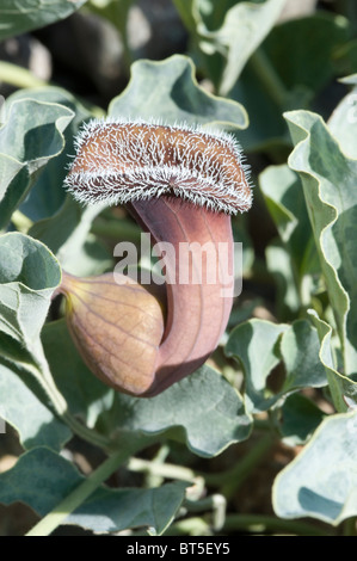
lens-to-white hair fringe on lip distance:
26.4 centimeters
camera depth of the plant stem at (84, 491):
29.9 centimeters
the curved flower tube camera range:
27.2 centimeters
